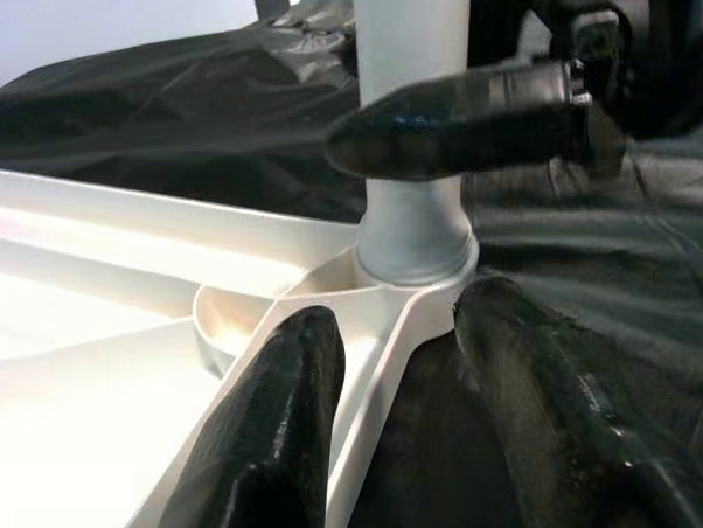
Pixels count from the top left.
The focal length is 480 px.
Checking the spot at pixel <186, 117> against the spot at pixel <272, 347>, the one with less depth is the spot at pixel <272, 347>.
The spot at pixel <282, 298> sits 7 inches from the camera.
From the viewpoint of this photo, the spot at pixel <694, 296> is 8 inches away.
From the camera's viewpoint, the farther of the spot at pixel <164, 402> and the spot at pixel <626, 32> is the spot at pixel <164, 402>.
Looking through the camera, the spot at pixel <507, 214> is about 10 inches away.
